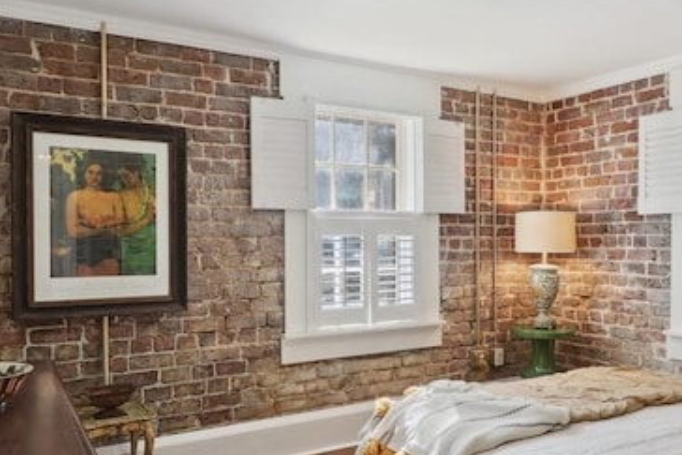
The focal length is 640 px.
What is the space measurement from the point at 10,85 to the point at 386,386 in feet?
9.35

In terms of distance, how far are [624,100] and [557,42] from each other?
956 millimetres

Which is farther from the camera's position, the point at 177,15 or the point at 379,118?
the point at 379,118

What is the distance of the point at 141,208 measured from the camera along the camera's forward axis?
3.53 m

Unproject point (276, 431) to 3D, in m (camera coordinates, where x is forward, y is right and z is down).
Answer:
(3.88, -0.39, 1.24)

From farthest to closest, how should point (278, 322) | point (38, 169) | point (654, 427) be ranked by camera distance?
point (278, 322) → point (38, 169) → point (654, 427)

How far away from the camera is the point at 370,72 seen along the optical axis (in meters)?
4.32

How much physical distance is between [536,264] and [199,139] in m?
2.67

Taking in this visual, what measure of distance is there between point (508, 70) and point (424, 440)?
2.82 metres

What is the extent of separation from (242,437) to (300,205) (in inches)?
56.3

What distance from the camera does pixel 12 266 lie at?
328cm

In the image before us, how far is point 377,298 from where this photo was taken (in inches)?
169

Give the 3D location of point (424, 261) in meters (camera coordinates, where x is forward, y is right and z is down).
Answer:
(4.48, 0.59, 0.24)

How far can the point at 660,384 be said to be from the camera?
3138 mm

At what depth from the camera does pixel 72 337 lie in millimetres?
3408

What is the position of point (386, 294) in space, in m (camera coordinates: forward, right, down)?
(4.34, 0.32, 0.46)

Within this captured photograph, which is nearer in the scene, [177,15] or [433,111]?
[177,15]

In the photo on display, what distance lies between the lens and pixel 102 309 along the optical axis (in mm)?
3416

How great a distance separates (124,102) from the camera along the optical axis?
3.56 m

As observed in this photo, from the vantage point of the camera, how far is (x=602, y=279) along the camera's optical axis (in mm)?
4578

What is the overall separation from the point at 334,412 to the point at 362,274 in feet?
3.00

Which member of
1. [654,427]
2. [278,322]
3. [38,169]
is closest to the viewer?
[654,427]

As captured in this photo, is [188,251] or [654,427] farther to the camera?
[188,251]
